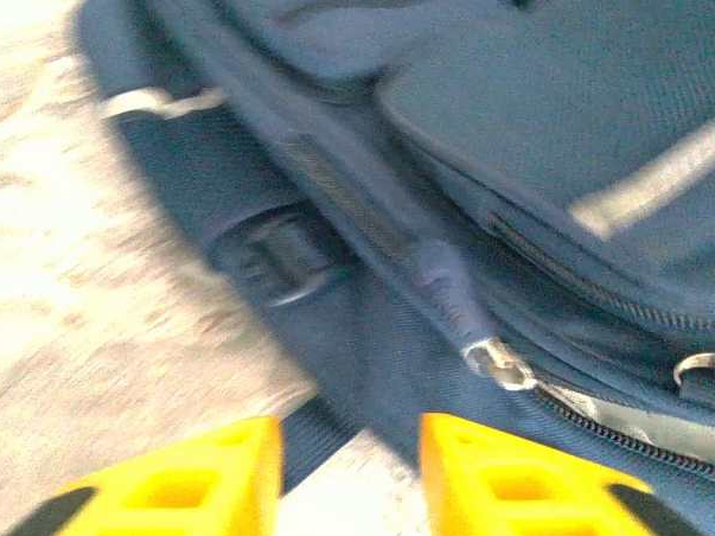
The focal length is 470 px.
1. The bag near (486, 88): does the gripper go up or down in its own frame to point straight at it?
It's up.
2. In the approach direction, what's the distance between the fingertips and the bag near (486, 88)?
About 16.8 centimeters along the axis.
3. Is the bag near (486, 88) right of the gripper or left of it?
Right, as far as I can tell.
